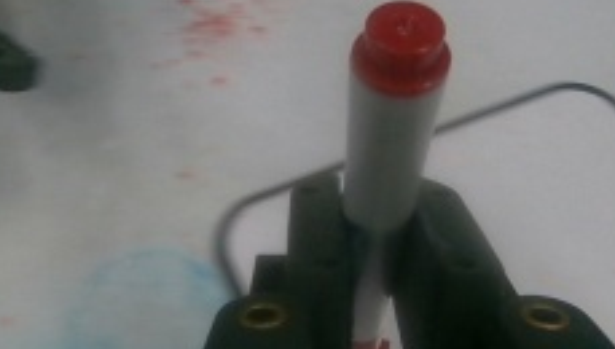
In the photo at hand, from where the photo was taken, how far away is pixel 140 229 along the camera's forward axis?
0.613 ft

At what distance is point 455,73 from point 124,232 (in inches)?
5.43

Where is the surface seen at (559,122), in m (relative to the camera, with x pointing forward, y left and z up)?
(0.214, -0.093, 0.019)

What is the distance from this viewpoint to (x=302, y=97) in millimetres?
222

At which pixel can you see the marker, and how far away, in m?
[396,130], 0.076 m

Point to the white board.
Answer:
(584,9)

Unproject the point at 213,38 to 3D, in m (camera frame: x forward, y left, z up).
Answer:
(0.240, 0.038, 0.055)

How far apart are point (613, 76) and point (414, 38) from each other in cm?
19.9

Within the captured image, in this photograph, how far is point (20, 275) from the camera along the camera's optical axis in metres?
0.177

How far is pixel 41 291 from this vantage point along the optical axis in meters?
0.174

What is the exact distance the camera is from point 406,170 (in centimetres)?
8.2

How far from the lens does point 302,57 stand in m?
0.235

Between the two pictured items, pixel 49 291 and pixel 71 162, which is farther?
pixel 71 162

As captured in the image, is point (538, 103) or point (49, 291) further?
point (538, 103)

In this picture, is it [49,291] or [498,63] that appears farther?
[498,63]

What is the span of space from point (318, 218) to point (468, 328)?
0.095 ft

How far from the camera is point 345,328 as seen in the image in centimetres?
7.8

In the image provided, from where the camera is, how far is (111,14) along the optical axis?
248mm

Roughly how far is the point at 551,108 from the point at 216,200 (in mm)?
129
